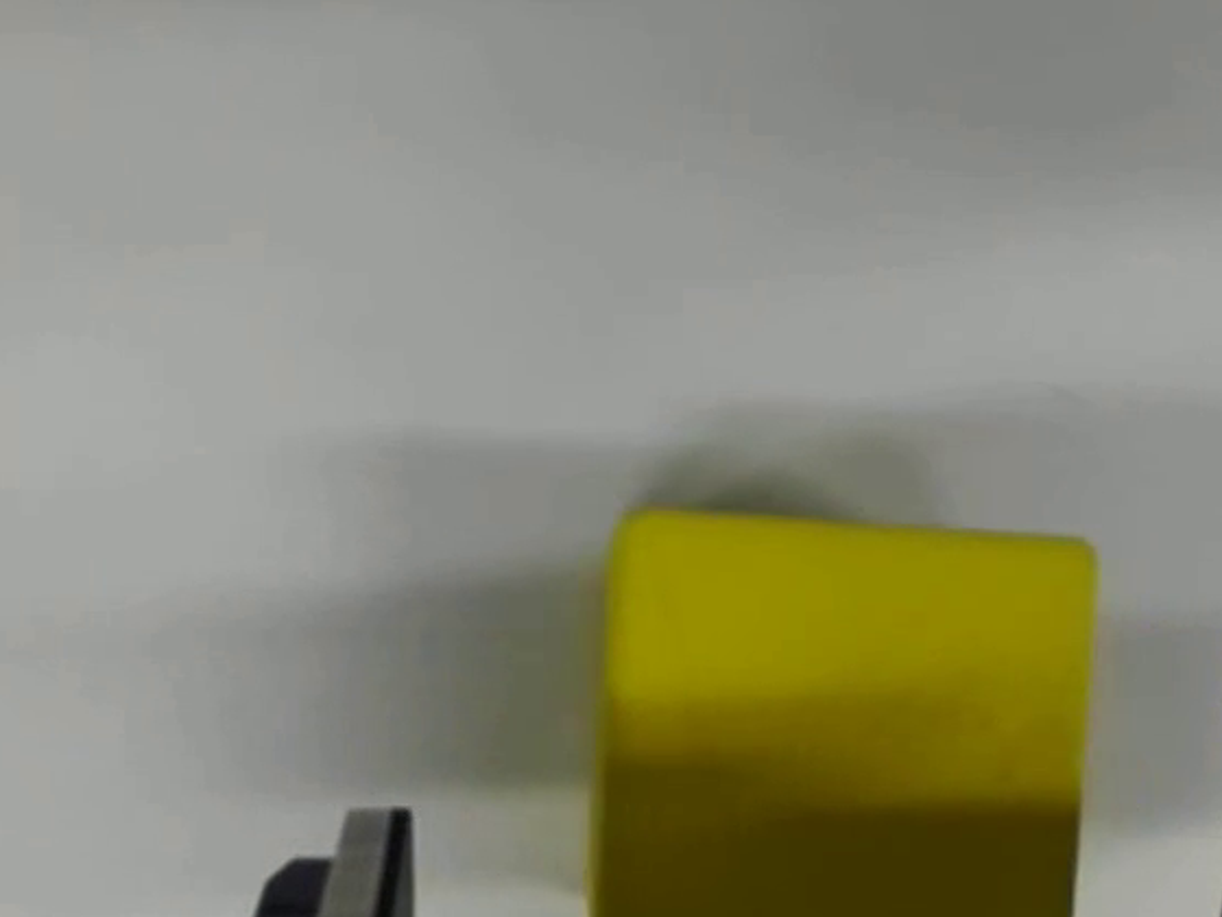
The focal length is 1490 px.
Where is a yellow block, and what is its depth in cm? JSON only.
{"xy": [839, 776], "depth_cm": 15.6}
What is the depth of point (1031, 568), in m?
0.156
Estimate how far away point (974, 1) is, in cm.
20.3
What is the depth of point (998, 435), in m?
0.204
